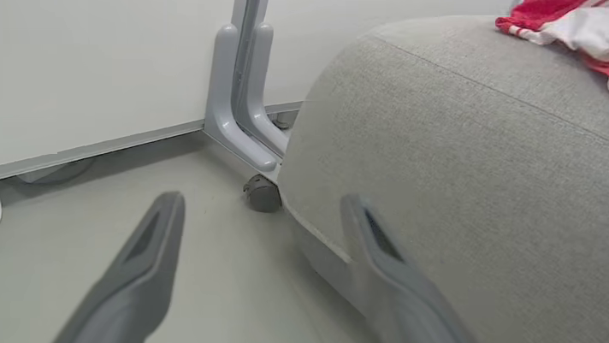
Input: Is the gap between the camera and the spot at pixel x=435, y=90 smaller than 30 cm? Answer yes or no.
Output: No
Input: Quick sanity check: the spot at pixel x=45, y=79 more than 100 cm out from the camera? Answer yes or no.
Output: No
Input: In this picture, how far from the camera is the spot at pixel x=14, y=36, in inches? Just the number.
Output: 16.7
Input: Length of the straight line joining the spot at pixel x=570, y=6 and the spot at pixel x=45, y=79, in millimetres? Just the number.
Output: 559
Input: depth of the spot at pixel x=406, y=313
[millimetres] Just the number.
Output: 64
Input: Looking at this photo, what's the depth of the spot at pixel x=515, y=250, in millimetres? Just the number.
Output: 326
